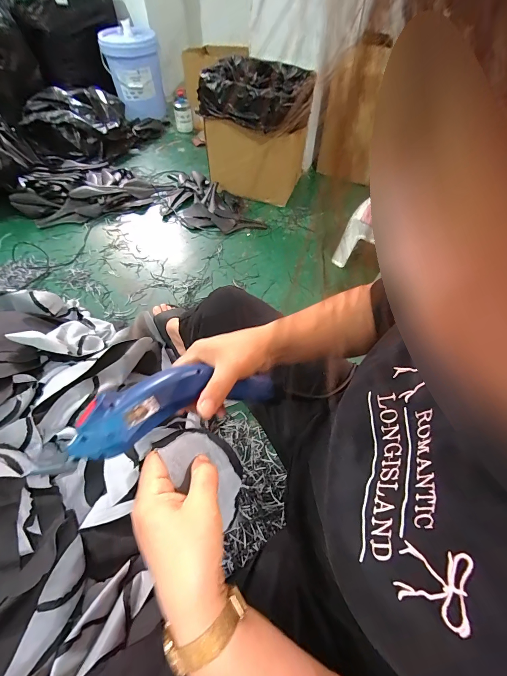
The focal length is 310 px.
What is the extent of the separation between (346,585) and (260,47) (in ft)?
5.26

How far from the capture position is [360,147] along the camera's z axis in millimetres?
1343

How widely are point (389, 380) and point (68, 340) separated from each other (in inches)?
31.34

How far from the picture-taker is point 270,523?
2.212 feet

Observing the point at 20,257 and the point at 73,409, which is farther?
the point at 20,257

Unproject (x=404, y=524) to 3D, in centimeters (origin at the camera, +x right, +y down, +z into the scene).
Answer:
(10.1, 12.4, 20.4)

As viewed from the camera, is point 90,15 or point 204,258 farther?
point 90,15

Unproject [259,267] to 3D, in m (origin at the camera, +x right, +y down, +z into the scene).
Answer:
(0.023, -0.262, 1.138)

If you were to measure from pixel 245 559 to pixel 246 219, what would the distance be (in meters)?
1.16

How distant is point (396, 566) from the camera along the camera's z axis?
0.19 m

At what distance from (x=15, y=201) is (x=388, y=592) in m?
1.60

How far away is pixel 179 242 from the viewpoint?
47.40 inches

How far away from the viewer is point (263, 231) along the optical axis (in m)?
1.25

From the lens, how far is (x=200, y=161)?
4.996ft

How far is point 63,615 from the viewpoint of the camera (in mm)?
531

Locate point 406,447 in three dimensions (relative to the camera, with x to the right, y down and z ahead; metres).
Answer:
(0.121, 0.086, 0.242)

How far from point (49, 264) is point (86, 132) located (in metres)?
0.74

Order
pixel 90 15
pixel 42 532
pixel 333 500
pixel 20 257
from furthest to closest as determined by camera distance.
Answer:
pixel 90 15 > pixel 20 257 > pixel 42 532 > pixel 333 500

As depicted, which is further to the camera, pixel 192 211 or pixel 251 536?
pixel 192 211

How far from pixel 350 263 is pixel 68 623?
3.862 ft

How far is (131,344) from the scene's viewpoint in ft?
2.68

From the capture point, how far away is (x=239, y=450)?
78.0 cm

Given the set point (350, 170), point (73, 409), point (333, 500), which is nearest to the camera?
point (333, 500)
